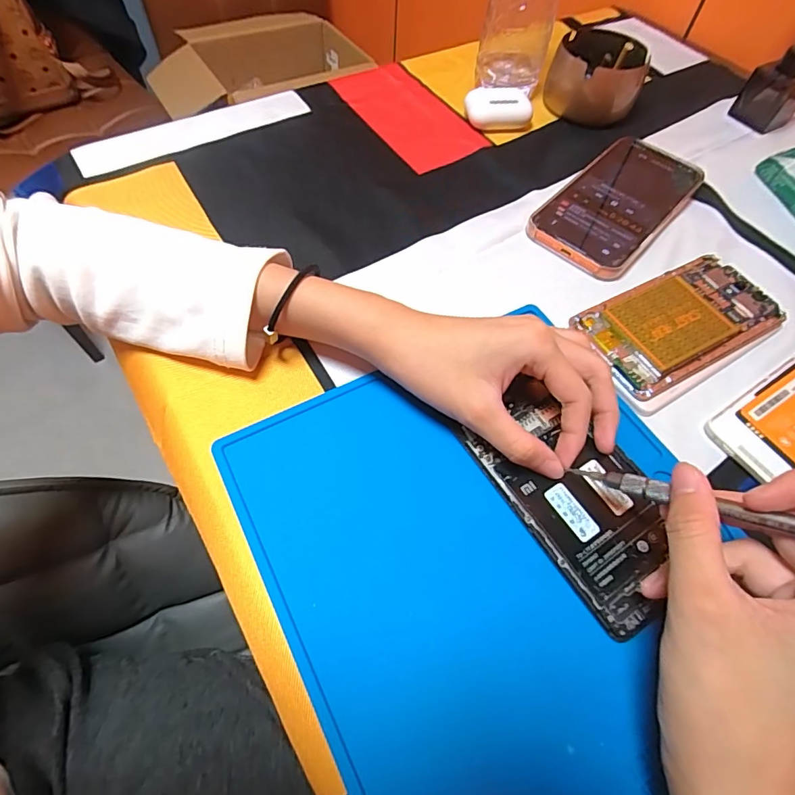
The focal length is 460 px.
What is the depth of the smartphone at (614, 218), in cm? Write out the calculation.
Edge pixels: (664, 151), (565, 260)
Real size parallel to the image plane: about 12.0 cm
Size in pixels = sqrt((664 - 565)^2 + (260 - 151)^2) = 147 px
Distance = focal length * real size / size in pixels = 460 * 12.0 / 147 = 37.6 cm
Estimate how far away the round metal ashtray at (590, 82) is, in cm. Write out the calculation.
Edge pixels: (613, 31), (579, 124)
Real size parallel to the image plane: about 9.5 cm
Size in pixels = sqrt((613 - 579)^2 + (124 - 31)^2) = 99 px
Distance = focal length * real size / size in pixels = 460 * 9.5 / 99 = 44.1 cm
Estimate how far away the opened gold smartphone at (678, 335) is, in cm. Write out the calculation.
Edge pixels: (618, 389), (762, 289)
Real size parallel to the image plane: about 11.7 cm
Size in pixels = sqrt((762 - 618)^2 + (389 - 289)^2) = 175 px
Distance = focal length * real size / size in pixels = 460 * 11.7 / 175 = 30.8 cm
